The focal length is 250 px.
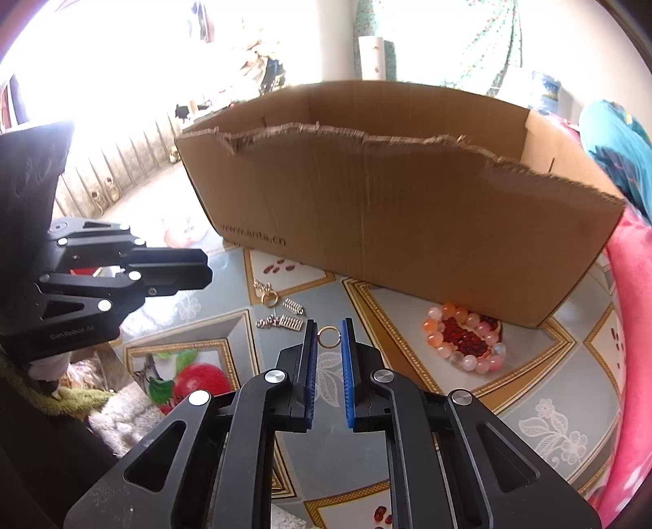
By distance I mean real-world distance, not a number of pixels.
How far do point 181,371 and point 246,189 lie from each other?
0.458 feet

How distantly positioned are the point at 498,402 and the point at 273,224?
19.5cm

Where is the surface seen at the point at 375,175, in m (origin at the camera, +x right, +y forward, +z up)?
(0.020, 0.113, 0.044)

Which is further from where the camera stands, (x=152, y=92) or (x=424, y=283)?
(x=152, y=92)

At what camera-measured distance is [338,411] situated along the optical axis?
0.125 metres

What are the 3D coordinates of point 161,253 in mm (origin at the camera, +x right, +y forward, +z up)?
(-107, 130, 9)

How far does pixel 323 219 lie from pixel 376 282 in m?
0.059

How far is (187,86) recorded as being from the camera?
5.248 feet

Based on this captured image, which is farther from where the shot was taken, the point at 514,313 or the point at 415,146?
the point at 514,313

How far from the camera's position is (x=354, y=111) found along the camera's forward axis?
28.2 centimetres

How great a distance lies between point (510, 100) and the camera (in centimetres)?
120.6

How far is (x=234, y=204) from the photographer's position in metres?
0.180

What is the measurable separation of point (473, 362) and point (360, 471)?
90 millimetres

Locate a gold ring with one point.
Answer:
(328, 337)

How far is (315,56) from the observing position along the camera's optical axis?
1.323 metres

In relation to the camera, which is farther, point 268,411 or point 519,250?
point 519,250

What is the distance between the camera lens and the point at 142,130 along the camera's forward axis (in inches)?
60.79

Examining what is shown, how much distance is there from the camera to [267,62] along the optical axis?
4.801 ft
